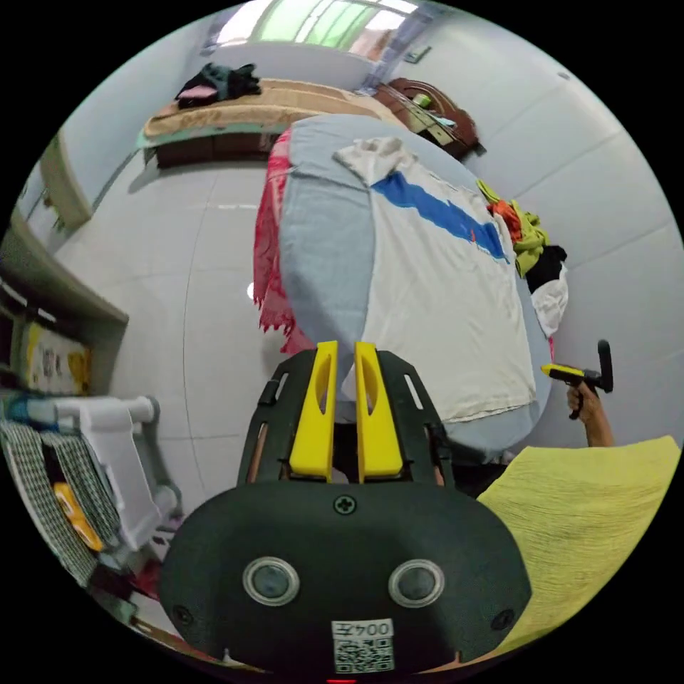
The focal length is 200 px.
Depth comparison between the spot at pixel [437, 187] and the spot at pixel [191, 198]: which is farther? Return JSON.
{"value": "spot at pixel [191, 198]"}
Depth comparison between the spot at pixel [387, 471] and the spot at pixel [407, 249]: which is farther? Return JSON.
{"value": "spot at pixel [407, 249]"}
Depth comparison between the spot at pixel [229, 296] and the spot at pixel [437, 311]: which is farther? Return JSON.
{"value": "spot at pixel [229, 296]"}
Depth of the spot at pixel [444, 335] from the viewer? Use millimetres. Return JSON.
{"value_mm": 315}
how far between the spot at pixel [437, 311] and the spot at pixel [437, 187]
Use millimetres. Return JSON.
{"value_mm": 452}
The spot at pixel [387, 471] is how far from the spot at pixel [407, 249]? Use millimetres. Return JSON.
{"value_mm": 358}
